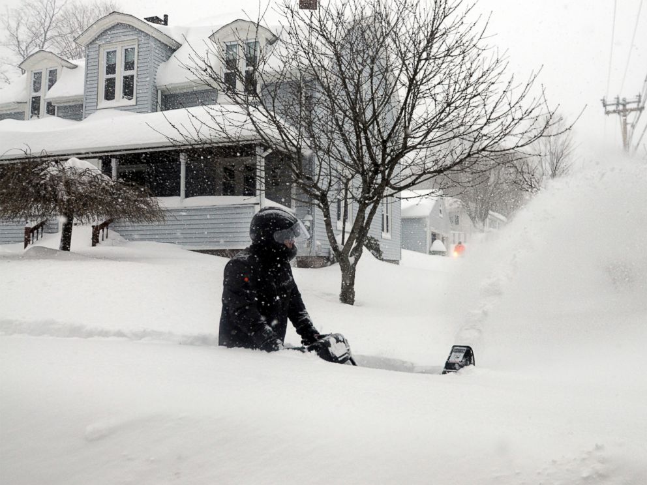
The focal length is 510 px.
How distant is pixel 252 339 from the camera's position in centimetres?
304

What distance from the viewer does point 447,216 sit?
133ft

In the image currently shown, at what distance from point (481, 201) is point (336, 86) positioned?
84.9ft

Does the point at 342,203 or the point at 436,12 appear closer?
the point at 436,12

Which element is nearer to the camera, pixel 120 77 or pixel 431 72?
pixel 431 72

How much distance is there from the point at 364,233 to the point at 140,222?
5.46 meters

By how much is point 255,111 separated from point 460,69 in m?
5.72

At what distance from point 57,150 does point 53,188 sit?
4268 millimetres

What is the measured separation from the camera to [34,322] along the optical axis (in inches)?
218

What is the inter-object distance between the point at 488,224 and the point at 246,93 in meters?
36.5

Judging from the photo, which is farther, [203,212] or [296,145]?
[203,212]

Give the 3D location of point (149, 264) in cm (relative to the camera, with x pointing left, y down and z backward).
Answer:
(338, 44, -984)

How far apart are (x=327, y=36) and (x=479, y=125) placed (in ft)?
11.2

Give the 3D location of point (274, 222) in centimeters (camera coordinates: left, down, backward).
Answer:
(31, -13, -319)

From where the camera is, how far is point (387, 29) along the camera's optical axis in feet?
30.4

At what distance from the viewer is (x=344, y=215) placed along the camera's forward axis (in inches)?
452

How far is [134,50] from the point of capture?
16.6m

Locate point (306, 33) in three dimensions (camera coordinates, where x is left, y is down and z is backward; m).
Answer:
(0.41, -4.99, -12.09)

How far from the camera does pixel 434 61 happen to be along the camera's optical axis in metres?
9.09

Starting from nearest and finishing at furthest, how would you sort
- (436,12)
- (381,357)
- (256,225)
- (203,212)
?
1. (256,225)
2. (381,357)
3. (436,12)
4. (203,212)

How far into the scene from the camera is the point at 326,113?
10234mm

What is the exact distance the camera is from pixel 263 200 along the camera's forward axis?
41.2 feet

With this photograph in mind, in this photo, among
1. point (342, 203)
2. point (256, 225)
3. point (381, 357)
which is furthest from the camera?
point (342, 203)
